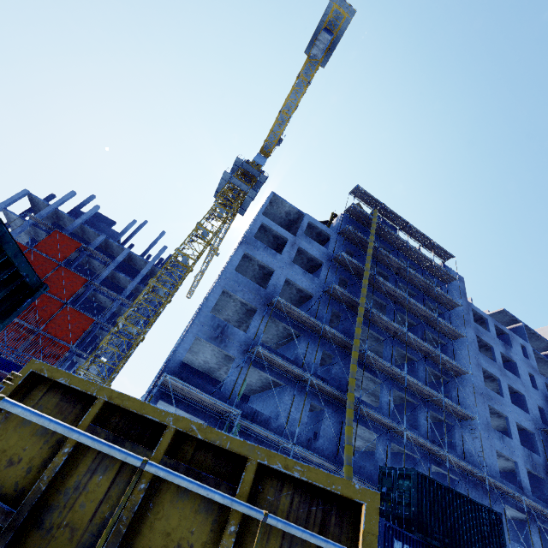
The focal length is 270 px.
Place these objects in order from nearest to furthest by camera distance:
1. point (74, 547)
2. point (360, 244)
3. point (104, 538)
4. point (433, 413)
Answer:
point (104, 538)
point (74, 547)
point (433, 413)
point (360, 244)

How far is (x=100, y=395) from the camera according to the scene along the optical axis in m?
2.68

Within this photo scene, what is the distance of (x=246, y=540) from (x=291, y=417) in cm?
1706

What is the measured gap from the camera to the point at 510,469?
2806 centimetres

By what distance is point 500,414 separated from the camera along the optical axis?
28703 millimetres

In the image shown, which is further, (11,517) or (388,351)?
(388,351)

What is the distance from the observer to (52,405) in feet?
8.86

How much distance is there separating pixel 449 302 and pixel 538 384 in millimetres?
16103

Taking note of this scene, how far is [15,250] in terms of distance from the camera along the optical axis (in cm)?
322

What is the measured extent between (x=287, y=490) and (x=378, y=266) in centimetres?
2967

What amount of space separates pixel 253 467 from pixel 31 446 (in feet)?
6.67

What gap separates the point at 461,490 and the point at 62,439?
93.8 ft

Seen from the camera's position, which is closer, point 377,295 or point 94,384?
point 94,384

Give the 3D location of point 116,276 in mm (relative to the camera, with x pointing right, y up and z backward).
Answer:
(-24108, -457, -41812)

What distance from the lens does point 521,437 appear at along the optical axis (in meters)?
29.2

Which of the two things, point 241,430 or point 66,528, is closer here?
point 66,528

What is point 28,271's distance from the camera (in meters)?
3.55

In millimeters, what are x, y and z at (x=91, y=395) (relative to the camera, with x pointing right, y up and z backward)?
(-1840, -1219, -2758)

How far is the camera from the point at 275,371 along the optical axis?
18438 mm

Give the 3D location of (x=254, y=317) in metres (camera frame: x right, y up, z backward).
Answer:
(-1.38, -3.10, -19.67)

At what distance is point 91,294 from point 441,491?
43.9 m

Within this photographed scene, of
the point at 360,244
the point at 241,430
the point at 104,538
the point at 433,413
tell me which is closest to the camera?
the point at 104,538

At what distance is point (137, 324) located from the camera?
37906mm
